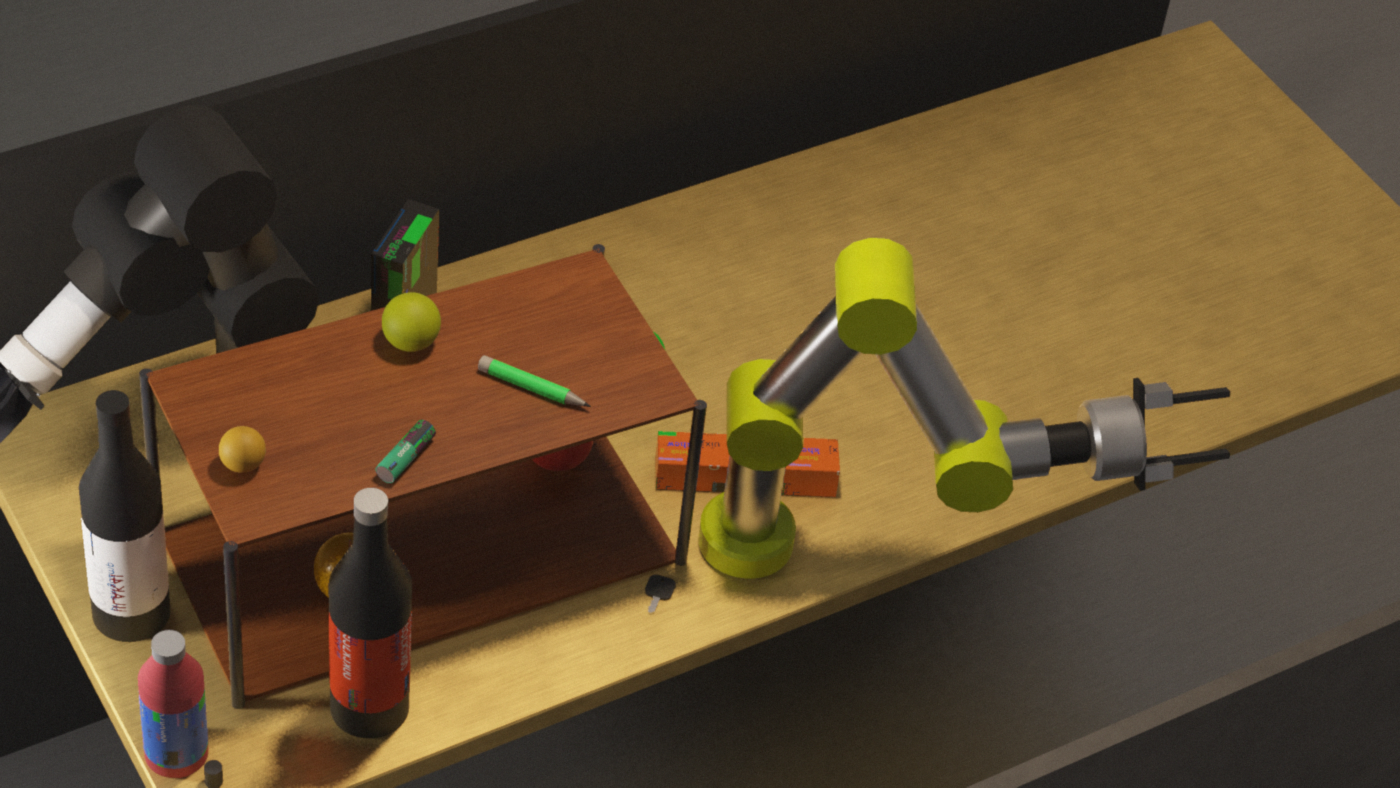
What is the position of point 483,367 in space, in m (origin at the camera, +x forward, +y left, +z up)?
(2.753, 0.207, 0.025)

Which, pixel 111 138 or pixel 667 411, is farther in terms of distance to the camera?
pixel 111 138

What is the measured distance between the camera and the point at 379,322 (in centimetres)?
279.7

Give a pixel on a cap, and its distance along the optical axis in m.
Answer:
(213, 774), 2.669 m

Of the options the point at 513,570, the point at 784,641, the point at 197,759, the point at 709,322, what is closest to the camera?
the point at 197,759

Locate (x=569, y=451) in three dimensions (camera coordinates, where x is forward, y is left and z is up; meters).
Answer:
(2.947, 0.134, -0.059)

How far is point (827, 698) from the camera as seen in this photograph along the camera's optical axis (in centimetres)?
371.1

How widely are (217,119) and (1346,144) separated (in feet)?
7.736

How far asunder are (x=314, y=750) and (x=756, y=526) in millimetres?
496

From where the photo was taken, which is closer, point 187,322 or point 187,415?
point 187,415

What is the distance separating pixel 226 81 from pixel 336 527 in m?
1.686

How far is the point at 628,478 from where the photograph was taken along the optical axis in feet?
9.811

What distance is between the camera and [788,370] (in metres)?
2.740

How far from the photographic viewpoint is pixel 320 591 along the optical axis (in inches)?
112.27

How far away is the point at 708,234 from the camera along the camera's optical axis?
10.709 ft

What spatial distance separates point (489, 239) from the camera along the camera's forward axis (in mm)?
3342

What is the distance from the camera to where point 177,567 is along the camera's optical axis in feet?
9.373

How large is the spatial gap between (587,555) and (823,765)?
83.0cm
